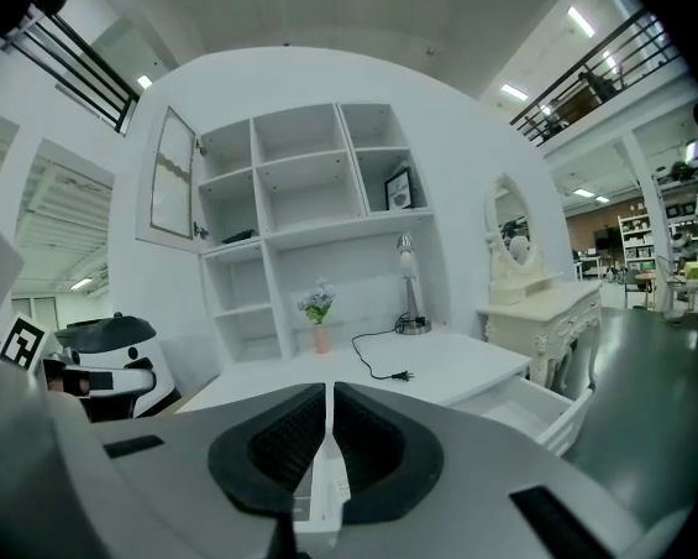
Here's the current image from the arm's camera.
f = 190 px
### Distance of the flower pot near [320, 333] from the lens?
Around 75.9 cm

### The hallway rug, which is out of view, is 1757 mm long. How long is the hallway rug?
The hallway rug is 1757 mm long.

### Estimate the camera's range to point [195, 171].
Around 61.6 cm

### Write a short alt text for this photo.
A gripper faces a white desk with shelves, a lamp, a vase of flowers and an open drawer.

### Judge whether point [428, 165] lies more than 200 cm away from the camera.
No

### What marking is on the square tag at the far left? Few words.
Black and white blocky pattern

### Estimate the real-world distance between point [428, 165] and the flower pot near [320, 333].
Around 113.3 cm

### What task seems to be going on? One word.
Tidying

